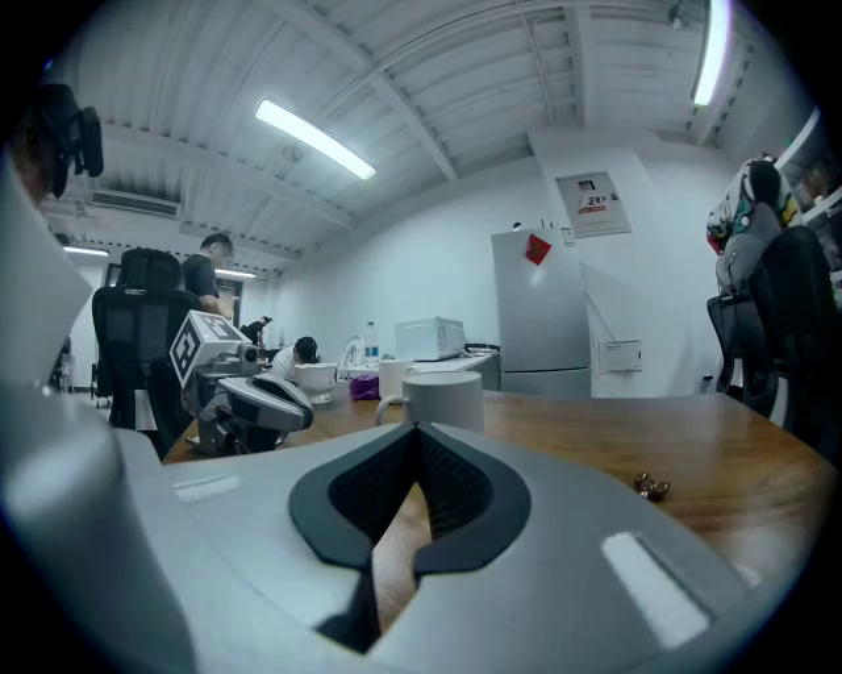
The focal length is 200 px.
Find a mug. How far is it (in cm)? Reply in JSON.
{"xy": [392, 370], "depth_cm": 42.3}
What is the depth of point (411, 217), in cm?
219.9
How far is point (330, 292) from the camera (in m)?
2.933
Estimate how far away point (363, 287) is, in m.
2.533
